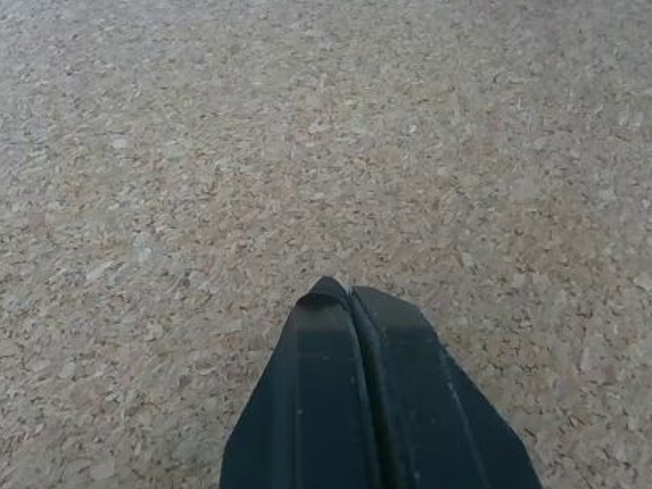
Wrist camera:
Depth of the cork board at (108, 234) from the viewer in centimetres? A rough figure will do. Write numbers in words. Twelve centimetres
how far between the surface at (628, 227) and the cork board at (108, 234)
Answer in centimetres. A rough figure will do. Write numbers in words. Ten centimetres
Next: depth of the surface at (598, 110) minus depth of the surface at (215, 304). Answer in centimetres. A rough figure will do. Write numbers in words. Four centimetres
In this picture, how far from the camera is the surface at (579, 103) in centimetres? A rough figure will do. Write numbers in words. Fifteen centimetres
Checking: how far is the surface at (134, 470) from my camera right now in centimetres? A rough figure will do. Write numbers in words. Nine centimetres
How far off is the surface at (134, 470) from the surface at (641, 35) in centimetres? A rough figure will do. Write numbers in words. Sixteen centimetres
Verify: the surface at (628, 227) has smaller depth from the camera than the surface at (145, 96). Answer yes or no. Yes
